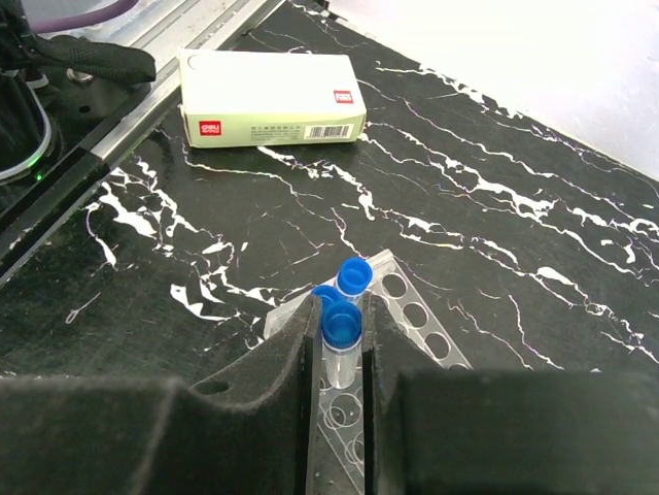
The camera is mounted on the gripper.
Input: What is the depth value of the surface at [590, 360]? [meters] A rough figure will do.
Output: Approximately 0.27 m
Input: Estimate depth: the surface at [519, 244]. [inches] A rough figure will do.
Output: Approximately 12 in
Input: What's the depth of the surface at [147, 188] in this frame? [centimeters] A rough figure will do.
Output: Approximately 27 cm
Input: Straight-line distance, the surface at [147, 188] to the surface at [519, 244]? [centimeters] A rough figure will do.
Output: Approximately 25 cm
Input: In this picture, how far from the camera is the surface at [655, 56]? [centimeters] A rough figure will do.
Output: Approximately 35 cm
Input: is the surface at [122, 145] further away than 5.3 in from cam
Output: Yes
